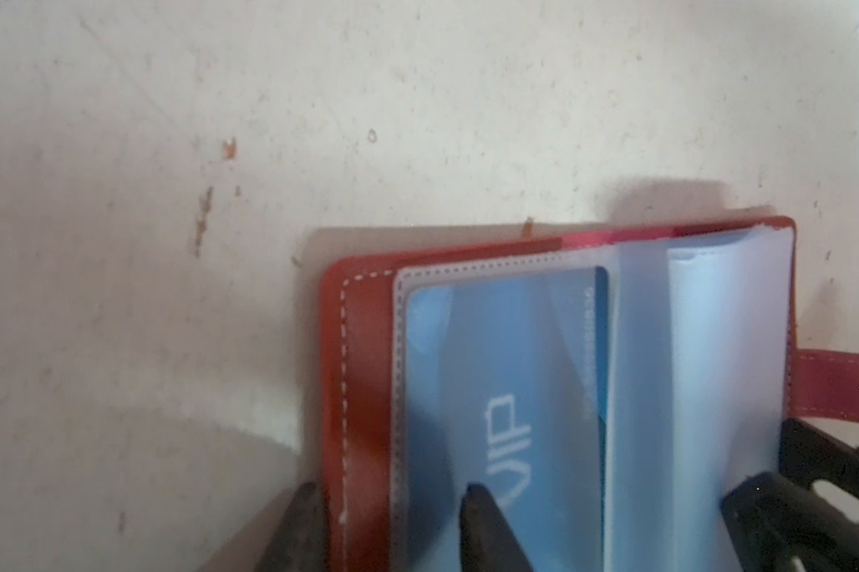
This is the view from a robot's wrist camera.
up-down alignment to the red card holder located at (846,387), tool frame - down 3.6 cm
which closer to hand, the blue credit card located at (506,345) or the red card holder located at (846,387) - the blue credit card
